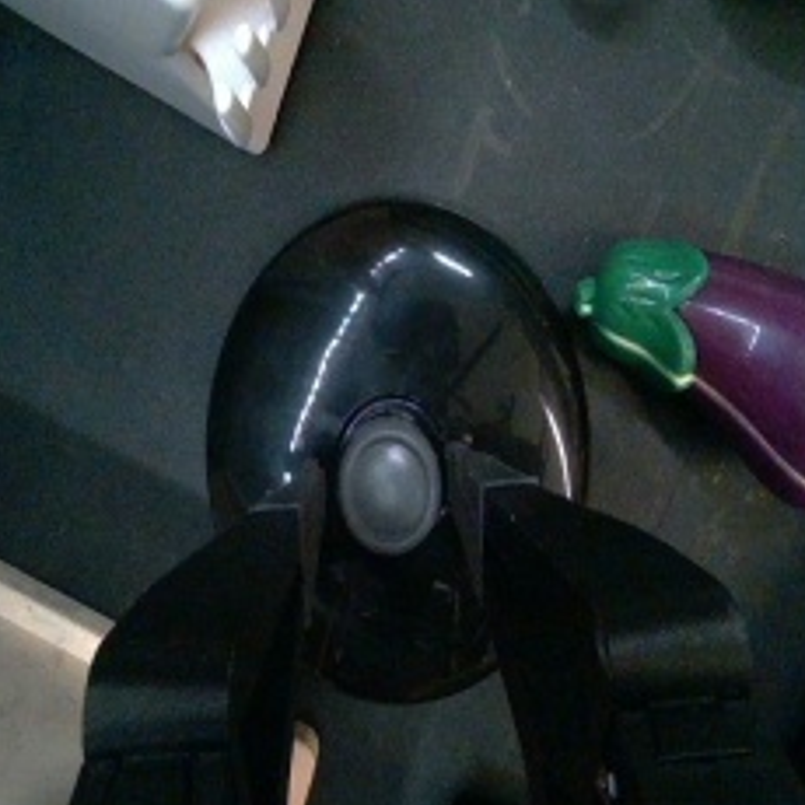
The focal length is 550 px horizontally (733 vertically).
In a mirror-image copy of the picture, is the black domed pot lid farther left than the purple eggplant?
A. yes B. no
B
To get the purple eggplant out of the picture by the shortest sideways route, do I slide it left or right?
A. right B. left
A
